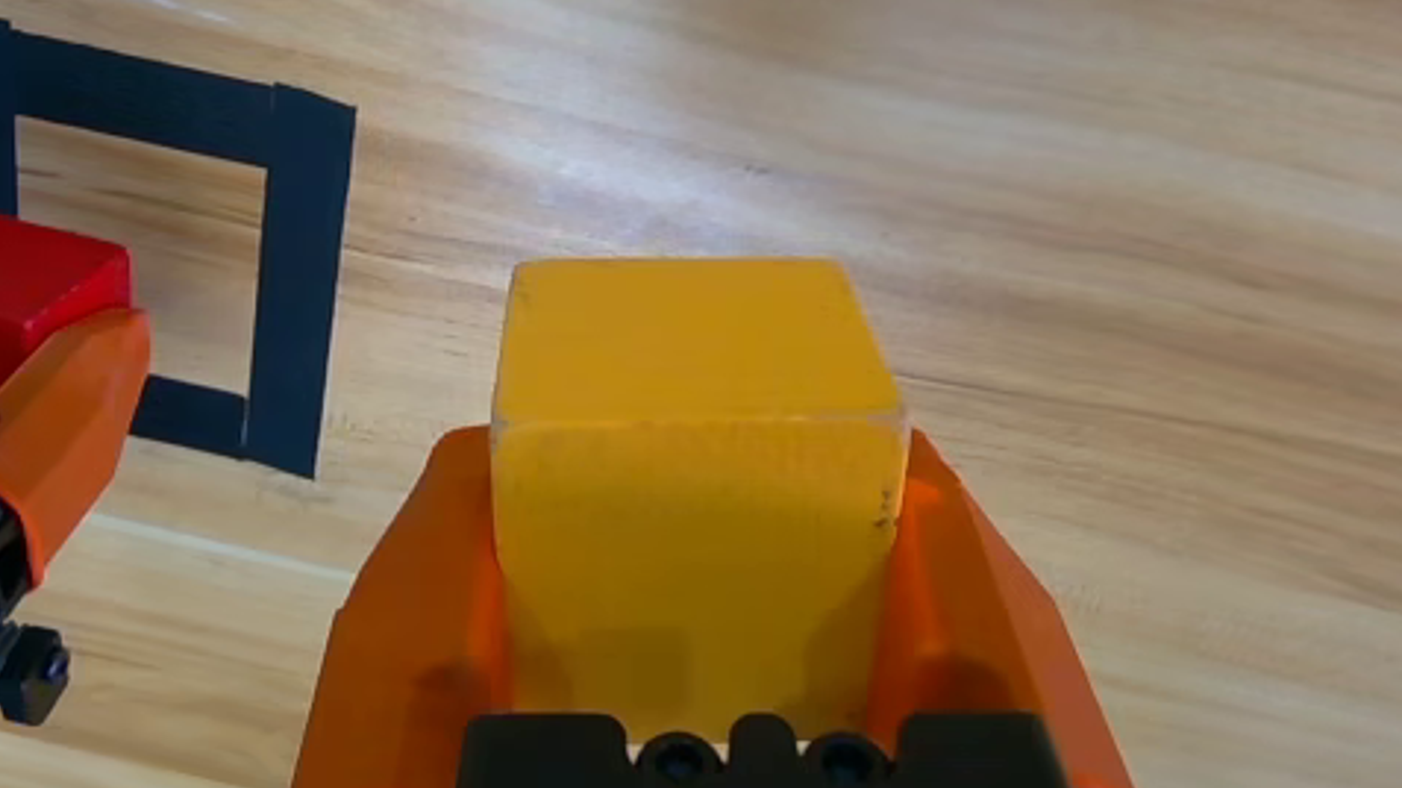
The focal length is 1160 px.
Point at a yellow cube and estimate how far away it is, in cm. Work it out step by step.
Position in the image: (701, 418)
Endpoints: (495, 499), (897, 499)
Apparent span = 897 − 495 = 402 px
Physical span ≈ 4.0 cm
Depth = focal length × physical span / apparent span = 1160 × 4.0 / 402 = 11.5 cm
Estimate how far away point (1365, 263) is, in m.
0.259
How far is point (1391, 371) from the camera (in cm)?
27.0
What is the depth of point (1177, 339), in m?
0.271
